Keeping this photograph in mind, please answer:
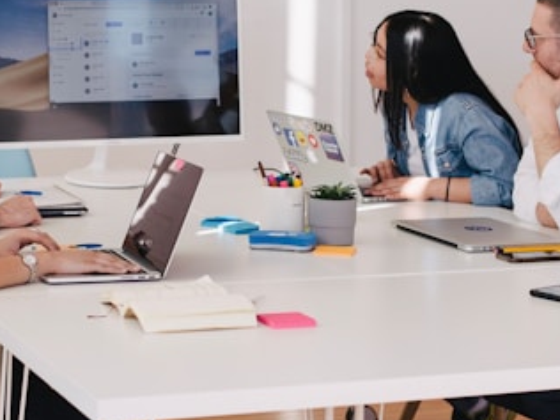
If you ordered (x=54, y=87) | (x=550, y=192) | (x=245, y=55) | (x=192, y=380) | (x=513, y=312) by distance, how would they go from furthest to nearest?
(x=245, y=55), (x=54, y=87), (x=550, y=192), (x=513, y=312), (x=192, y=380)

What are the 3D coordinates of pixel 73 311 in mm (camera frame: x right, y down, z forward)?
(-292, 143, 2284)

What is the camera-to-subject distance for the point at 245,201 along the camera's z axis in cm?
370

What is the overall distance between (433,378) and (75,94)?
2291 mm

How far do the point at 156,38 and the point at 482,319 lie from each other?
2.00 metres

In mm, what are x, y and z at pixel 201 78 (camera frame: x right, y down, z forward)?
(-199, -332, 4089)

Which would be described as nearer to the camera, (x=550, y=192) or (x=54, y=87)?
(x=550, y=192)

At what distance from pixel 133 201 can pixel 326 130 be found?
0.63 metres

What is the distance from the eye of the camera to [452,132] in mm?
3894

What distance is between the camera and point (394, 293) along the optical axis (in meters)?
2.45

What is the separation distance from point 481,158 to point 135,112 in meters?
0.88

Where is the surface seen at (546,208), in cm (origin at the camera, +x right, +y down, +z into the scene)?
(53, 0, 315)

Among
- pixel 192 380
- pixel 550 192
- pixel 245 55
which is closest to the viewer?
pixel 192 380

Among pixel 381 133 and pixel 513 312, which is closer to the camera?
pixel 513 312

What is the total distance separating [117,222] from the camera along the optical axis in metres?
3.35

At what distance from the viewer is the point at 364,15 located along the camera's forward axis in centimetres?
567

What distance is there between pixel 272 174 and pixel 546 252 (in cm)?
59

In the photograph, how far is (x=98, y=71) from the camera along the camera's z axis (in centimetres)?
400

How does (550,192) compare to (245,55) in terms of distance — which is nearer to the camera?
(550,192)

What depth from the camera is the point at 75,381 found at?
1835mm

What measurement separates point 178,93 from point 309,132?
90 cm

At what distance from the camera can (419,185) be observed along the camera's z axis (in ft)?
12.3

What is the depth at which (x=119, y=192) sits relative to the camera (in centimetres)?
392
